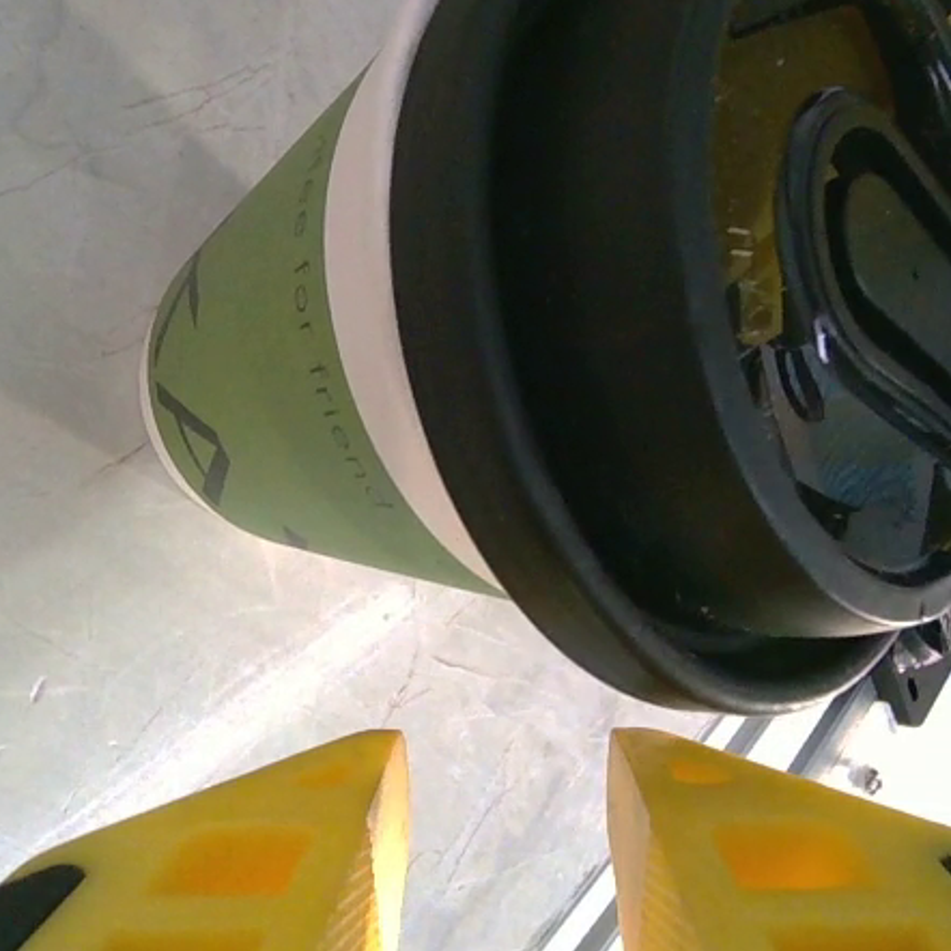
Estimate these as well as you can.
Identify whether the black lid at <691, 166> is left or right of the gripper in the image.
Right.
